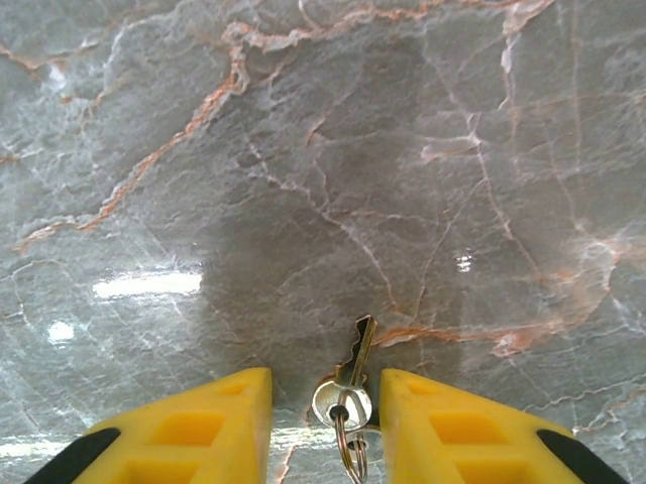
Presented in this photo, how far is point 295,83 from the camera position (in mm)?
71

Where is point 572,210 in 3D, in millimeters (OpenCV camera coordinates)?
(49, -6, 78)

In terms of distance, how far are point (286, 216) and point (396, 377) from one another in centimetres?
4.1

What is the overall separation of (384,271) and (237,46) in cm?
5.1

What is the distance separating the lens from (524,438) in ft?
0.202

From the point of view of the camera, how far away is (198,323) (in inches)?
3.46

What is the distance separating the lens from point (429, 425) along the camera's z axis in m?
0.066

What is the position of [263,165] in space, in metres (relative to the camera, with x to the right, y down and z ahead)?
(-0.012, -0.014, 0.076)

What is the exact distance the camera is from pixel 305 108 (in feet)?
0.238

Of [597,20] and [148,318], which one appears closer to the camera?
[597,20]

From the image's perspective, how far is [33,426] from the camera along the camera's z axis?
0.324ft

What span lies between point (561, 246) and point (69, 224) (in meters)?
0.101

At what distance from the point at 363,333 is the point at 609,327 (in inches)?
2.13

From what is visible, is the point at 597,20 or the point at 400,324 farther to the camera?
the point at 400,324

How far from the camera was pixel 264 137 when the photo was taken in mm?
74

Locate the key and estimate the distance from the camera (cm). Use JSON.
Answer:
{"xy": [355, 358], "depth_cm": 9.0}

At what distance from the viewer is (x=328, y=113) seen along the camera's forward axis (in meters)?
0.073
